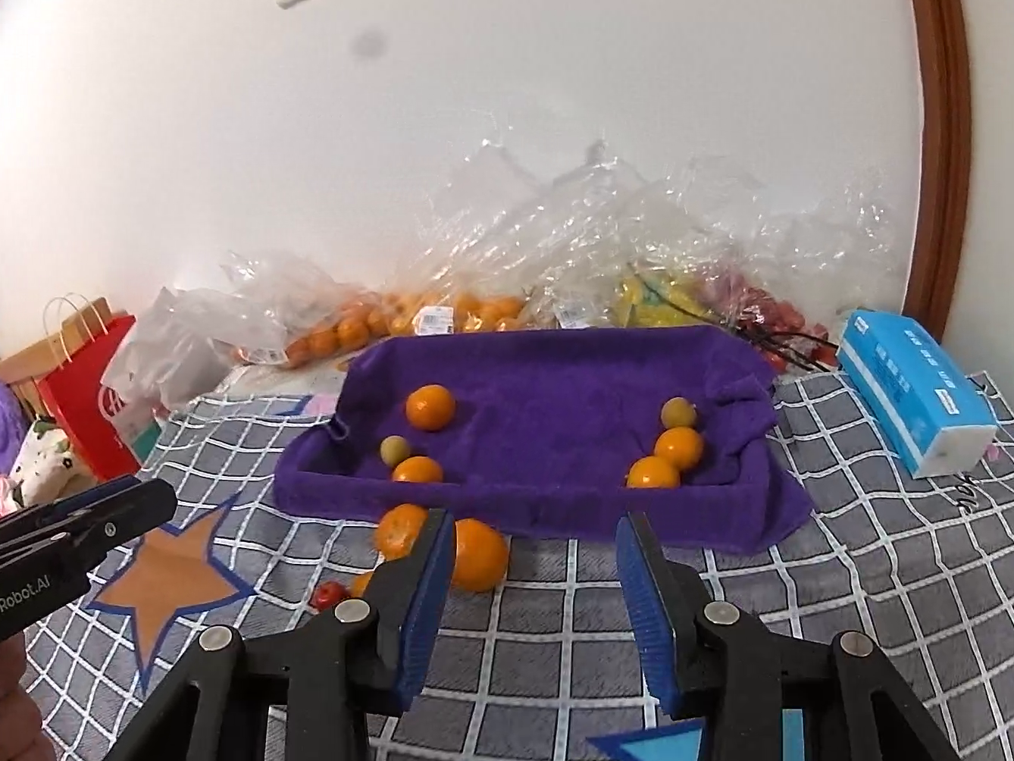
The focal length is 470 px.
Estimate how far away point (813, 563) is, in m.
0.234
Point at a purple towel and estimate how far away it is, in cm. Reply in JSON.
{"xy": [548, 430], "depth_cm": 37.2}
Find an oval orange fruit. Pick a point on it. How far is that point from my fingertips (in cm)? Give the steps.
Where the fingertips would meet: pixel (538, 533), depth ≈ 12.9 cm
Oval orange fruit: pixel (678, 444), depth ≈ 30.3 cm
Ahead = object depth - fingertip depth = 30.3 - 12.9 = 17.4 cm
Right of the fingertips ≈ 9.6 cm
Down from the fingertips ≈ -1.0 cm
Total distance = sqrt(ahead^2 + right^2 + down^2) = sqrt(17.4^2 + 9.6^2 + (-1.0)^2) = 19.9 cm
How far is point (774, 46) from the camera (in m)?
0.361
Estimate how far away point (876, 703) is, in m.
0.049
